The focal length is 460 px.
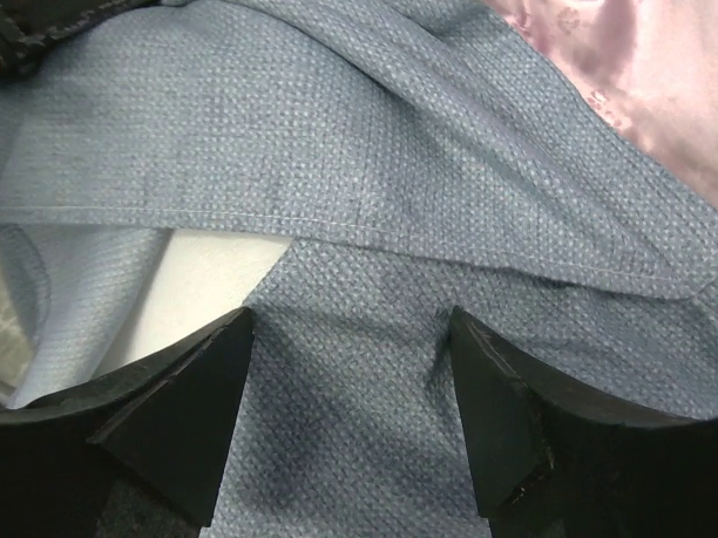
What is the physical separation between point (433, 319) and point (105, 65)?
14.3cm

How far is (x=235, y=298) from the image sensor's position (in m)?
0.166

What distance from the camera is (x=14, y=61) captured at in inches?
5.68

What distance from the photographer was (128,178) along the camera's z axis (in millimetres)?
161

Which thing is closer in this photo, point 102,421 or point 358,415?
point 102,421

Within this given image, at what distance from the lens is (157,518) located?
89mm

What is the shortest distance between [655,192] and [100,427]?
17.5cm

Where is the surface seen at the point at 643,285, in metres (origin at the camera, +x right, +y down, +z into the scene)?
(0.093, 0.005, 0.148)

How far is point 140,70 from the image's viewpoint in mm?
159

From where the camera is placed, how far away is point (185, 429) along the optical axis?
9.9cm

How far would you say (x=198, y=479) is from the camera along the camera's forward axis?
106 millimetres

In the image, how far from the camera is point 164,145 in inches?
6.27

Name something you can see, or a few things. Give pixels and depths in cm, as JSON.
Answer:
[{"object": "pillowcase", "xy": [333, 140], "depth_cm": 15.2}, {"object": "cushion", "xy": [637, 56], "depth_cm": 29.0}, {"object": "pillow", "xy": [209, 285], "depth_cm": 16.9}]

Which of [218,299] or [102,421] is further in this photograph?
[218,299]

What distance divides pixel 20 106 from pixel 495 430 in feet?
0.623

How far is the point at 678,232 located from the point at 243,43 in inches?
6.39

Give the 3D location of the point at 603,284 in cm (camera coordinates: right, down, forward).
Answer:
(7.9, 0.5, 14.7)
